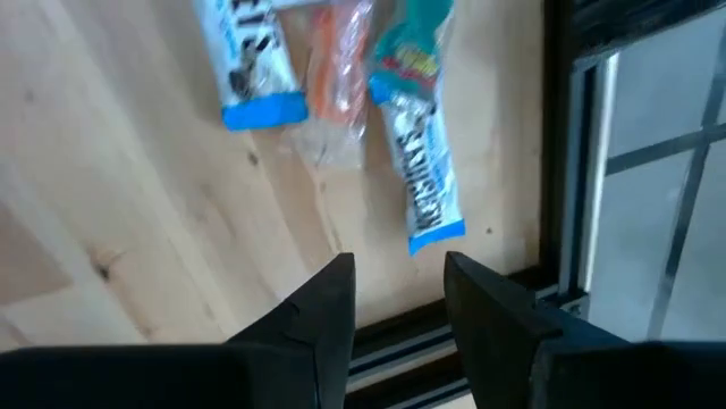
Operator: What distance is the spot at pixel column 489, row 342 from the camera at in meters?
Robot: 0.074
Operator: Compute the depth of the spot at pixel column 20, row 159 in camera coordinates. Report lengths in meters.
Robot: 0.142
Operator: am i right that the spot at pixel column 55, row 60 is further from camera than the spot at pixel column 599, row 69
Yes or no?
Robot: No.
